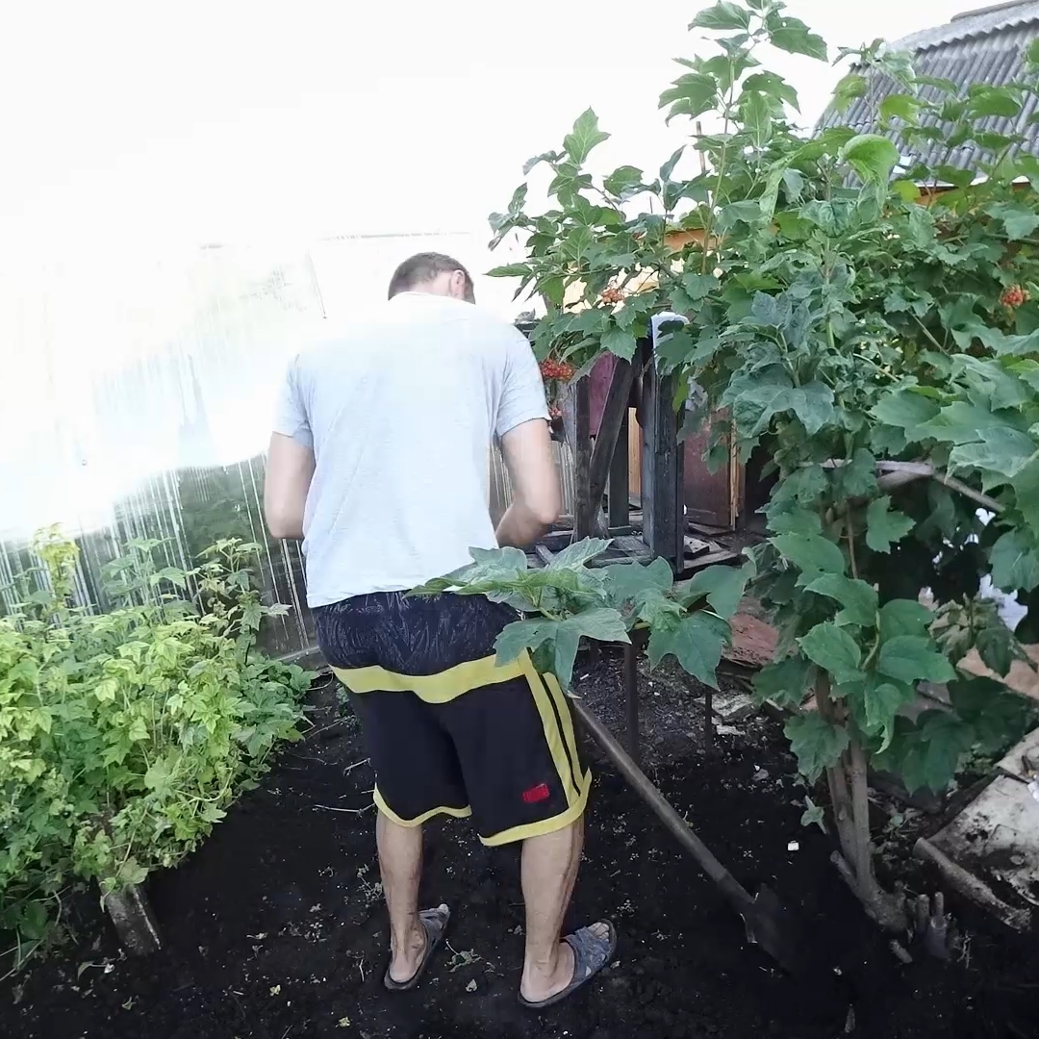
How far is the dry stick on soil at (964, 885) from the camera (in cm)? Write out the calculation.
Edge pixels: (913, 846), (1029, 927)
Real span ~ 38.8 cm
Apparent span = sqrt((1029 - 913)**2 + (927 - 846)**2) = 141 px
Focal length ~ 920 px
Depth = focal length * real span / apparent span = 920 * 38.8 / 141 = 253.2 cm
